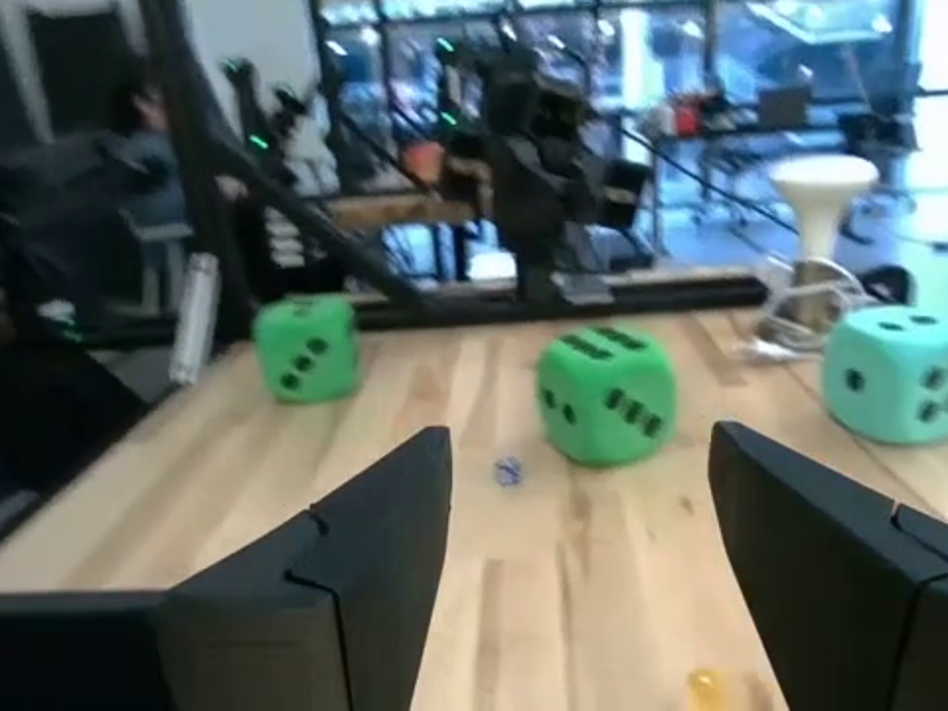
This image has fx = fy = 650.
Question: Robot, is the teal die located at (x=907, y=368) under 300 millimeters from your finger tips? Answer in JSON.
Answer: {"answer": false}

